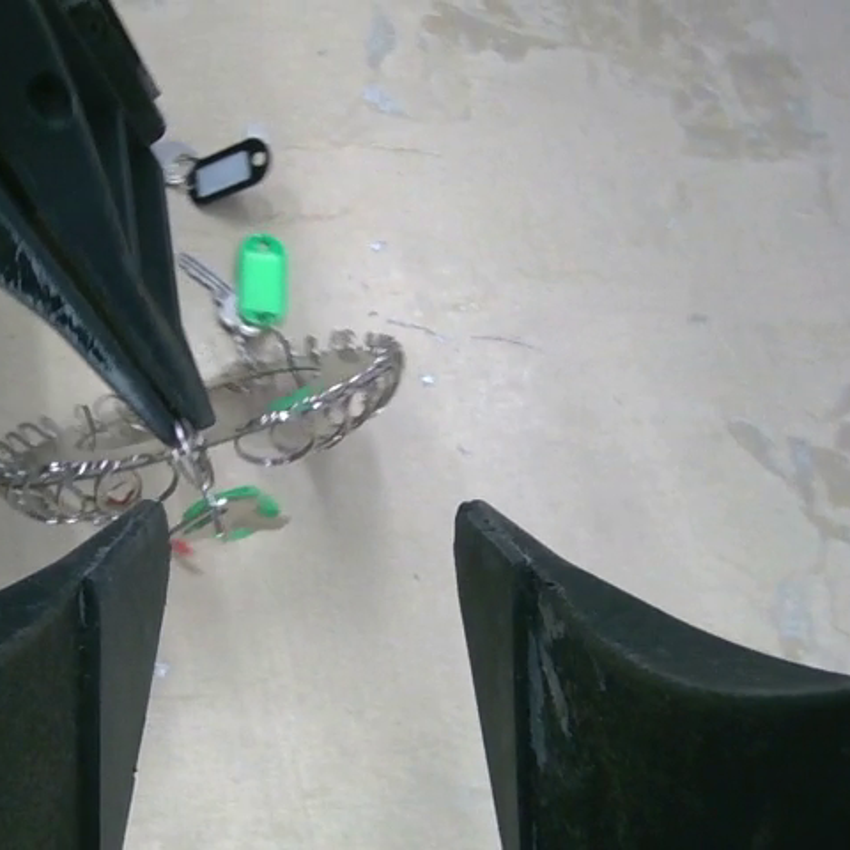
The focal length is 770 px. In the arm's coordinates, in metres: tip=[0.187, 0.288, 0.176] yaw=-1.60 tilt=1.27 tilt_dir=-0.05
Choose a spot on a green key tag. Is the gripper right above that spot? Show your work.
Green key tag: at (261, 252)
Going straight down, the gripper lands at: (291, 629)
Offset right in the image ≈ -0.017 m
Offset up in the image ≈ 0.163 m
Image right, in the arm's axes = (cos(yaw), sin(yaw)) = (cos(-1.60), sin(-1.60)) = (-0.029, -1.000)
Image up, in the arm's axes = (-sin(yaw), cos(yaw)) = (1.000, -0.029)
Move = offset right * image right + offset up * image up = -0.017 * (-0.029, -1.000) + 0.163 * (1.000, -0.029) = (0.163, 0.012) m
Goal = tip + move = (0.187, 0.288) + (0.163, 0.012) = (0.350, 0.300) m
Distance to move = sqrt(0.163^2 + 0.012^2) = 0.163 m
Lined up (within 0.02 m)? 0.163 >= 0.02, so no
